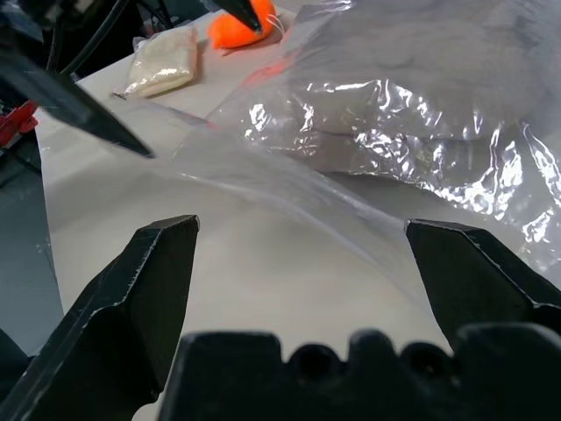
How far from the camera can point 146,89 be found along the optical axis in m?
0.446

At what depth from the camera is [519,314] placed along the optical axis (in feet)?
0.197

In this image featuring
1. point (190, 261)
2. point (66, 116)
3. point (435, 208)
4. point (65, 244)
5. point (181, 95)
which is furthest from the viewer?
point (181, 95)

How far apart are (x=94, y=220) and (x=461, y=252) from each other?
0.322m

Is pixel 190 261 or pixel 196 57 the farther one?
pixel 196 57

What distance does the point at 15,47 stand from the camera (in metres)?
0.132

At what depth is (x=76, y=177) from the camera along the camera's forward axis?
37.5cm

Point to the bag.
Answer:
(412, 131)

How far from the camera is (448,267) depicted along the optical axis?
0.081 m

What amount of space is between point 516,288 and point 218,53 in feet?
1.676

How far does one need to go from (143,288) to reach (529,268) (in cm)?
7.2

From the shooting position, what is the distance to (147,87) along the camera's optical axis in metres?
0.445

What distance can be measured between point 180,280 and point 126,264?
0.064 feet

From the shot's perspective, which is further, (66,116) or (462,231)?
(66,116)

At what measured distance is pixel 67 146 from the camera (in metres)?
0.434

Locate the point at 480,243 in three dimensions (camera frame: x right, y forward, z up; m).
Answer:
(0.042, 0.072, -0.008)

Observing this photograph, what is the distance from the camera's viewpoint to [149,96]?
0.464 meters

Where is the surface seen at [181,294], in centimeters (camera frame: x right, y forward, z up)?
(-2.3, 8.2, -2.1)
